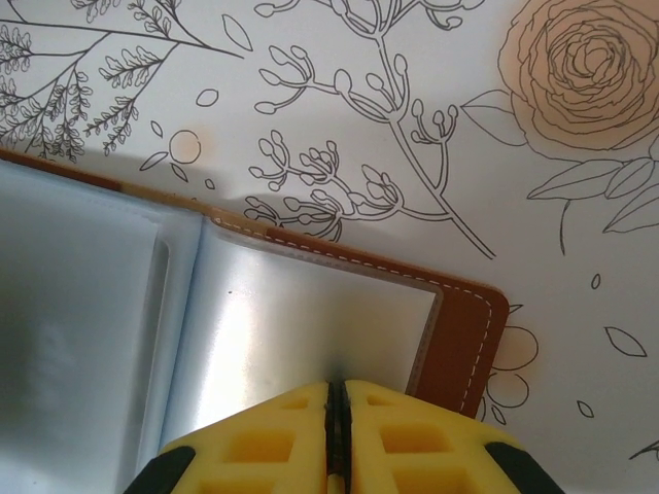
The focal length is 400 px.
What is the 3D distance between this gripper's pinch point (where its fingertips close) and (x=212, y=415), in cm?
3.4

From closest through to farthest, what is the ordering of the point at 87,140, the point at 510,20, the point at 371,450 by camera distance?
the point at 371,450
the point at 510,20
the point at 87,140

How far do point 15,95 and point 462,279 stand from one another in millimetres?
132

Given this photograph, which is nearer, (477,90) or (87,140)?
(477,90)

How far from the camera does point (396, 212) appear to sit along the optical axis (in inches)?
3.73

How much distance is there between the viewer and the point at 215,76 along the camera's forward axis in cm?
10.0

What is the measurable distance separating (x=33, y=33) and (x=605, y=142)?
0.147 m

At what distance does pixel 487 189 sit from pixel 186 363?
85mm

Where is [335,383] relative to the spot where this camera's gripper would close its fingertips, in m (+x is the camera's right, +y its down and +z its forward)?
(-0.001, -0.003, 0.002)

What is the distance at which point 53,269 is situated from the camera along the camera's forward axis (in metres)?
0.102

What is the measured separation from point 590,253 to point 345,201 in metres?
0.056

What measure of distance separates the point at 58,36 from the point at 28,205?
0.047m

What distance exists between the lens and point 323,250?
0.094 metres

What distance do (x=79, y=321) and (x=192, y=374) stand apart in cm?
3.2

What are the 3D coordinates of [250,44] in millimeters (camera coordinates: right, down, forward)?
(-20, -49, 98)

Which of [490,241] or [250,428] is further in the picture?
[490,241]

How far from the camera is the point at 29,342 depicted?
0.345ft

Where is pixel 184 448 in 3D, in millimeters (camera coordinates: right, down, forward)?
(-23, 32, 63)

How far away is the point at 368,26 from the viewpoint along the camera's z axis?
0.092m

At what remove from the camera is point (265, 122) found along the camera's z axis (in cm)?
9.9

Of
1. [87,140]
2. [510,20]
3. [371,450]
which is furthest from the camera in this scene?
[87,140]

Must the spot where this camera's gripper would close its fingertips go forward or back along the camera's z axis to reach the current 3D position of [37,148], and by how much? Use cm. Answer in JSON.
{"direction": "forward", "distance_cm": 2.0}

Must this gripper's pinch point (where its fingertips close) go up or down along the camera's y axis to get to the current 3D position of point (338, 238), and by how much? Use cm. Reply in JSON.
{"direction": "up", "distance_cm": 3.8}

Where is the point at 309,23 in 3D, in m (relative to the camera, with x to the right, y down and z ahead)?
(-0.005, -0.053, 0.095)

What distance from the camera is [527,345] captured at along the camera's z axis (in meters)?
0.092

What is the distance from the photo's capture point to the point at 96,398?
105mm
